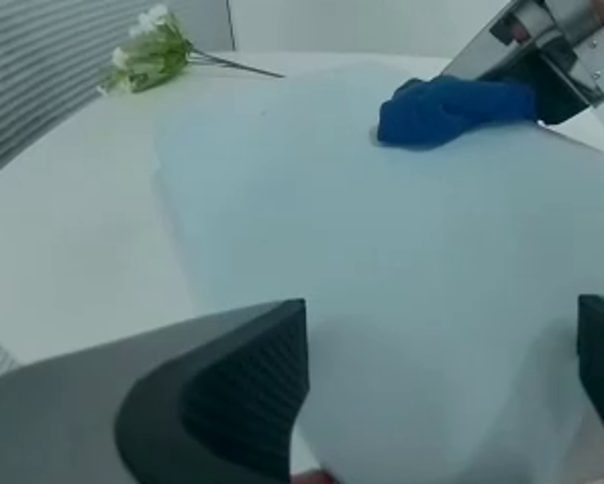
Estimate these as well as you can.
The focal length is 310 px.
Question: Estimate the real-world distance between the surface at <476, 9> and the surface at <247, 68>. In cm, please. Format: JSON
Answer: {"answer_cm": 108.3}

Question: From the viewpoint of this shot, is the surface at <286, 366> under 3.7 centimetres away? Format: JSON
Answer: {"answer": false}

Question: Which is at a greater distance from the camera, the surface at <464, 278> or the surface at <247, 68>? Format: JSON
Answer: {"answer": "surface at <247, 68>"}

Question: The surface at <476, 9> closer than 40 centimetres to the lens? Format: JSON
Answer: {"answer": false}

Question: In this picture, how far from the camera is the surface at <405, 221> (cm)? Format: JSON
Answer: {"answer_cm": 11.9}

